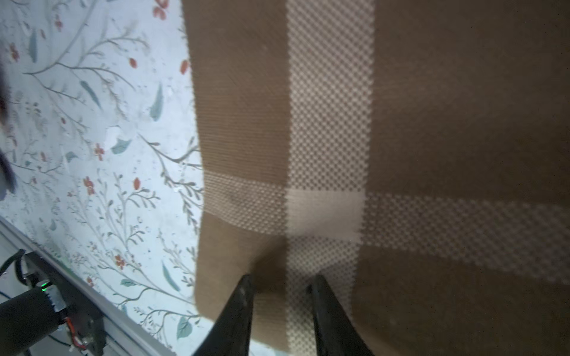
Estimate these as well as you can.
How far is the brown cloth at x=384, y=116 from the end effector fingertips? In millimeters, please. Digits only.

83

